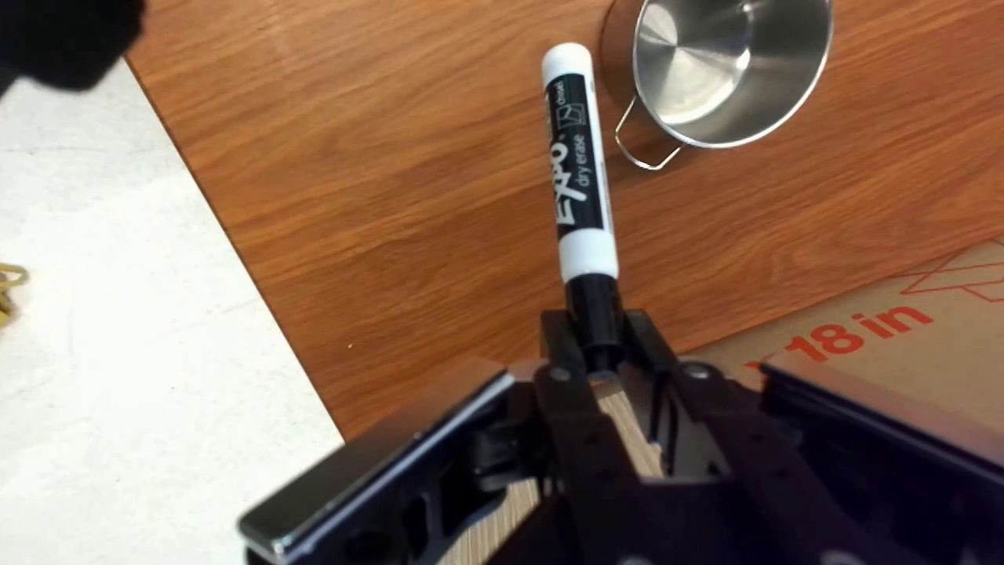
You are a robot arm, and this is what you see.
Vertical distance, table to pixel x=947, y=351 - 9.1 centimeters
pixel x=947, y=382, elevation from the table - 11.4 centimeters
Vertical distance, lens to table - 34.8 centimeters
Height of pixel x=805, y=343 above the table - 4.3 centimeters
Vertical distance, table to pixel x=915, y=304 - 4.1 centimeters
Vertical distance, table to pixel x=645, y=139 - 0.0 centimeters
